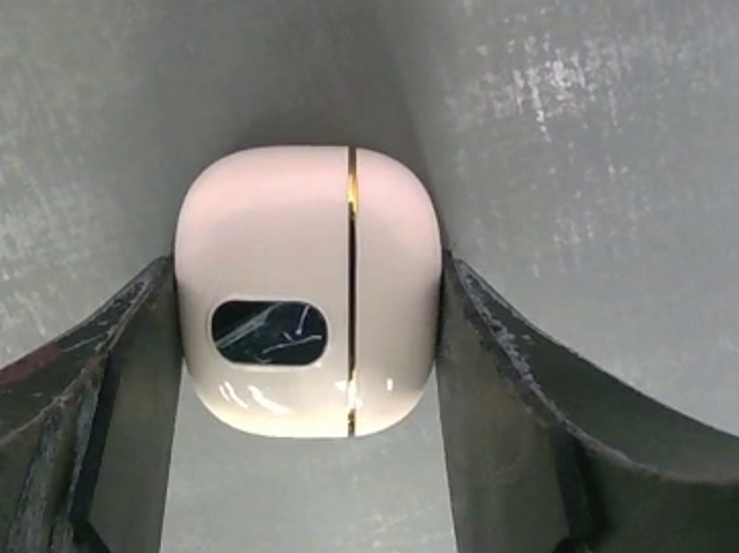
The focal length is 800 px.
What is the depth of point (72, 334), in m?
0.104
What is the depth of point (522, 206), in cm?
14.7
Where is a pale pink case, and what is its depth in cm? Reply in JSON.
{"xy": [294, 214], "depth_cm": 12.4}
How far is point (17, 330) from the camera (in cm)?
15.5
